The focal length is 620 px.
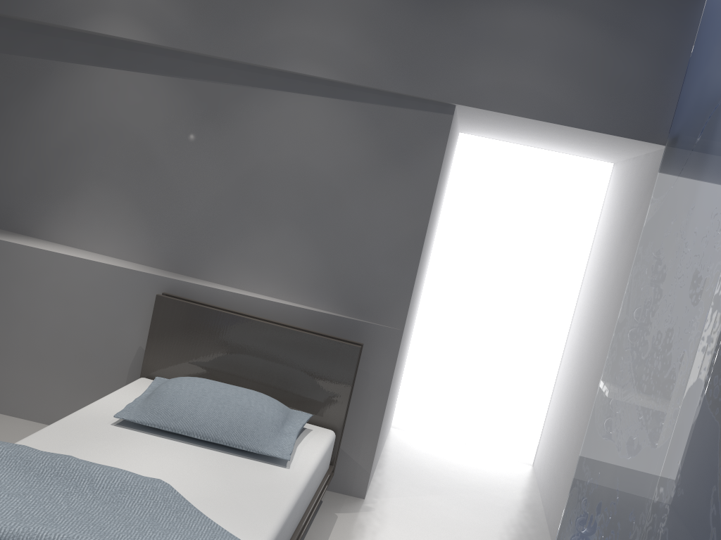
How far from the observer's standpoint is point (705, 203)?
2114 mm

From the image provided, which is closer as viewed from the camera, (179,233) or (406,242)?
(406,242)

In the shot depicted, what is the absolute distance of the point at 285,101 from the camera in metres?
3.04

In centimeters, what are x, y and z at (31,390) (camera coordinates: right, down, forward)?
(-169, 62, 321)

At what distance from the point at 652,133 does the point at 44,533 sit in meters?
2.71

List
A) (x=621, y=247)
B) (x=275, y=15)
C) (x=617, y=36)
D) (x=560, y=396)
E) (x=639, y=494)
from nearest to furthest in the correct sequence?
(x=639, y=494)
(x=617, y=36)
(x=275, y=15)
(x=621, y=247)
(x=560, y=396)

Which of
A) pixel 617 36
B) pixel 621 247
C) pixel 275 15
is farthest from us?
pixel 621 247

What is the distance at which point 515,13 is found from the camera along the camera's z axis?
2797mm

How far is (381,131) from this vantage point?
9.77ft

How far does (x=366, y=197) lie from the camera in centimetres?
302

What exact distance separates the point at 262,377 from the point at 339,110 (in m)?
1.33

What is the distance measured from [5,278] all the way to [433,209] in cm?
218

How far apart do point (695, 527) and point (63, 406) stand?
2882 millimetres

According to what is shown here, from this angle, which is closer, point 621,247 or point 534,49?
point 534,49

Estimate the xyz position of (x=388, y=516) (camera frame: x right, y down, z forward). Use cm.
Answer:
(14, 121, 306)

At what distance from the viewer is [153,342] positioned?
3.04 metres

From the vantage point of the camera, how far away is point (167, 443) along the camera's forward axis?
94.8 inches

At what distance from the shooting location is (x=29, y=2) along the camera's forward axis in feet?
10.2

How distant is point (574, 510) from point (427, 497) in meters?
0.82

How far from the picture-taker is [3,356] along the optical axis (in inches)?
126

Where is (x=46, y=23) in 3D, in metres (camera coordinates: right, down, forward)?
(-1.59, -1.25, 3.16)

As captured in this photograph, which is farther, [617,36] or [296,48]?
[296,48]

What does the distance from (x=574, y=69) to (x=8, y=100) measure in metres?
2.86
